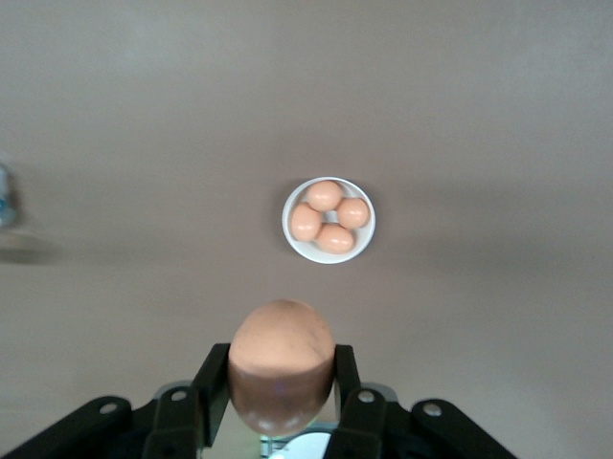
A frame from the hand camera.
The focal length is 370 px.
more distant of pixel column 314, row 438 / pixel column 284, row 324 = Pixel column 314, row 438.
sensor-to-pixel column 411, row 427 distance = 4.2 inches.
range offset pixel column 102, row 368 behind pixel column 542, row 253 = 3.9 inches.
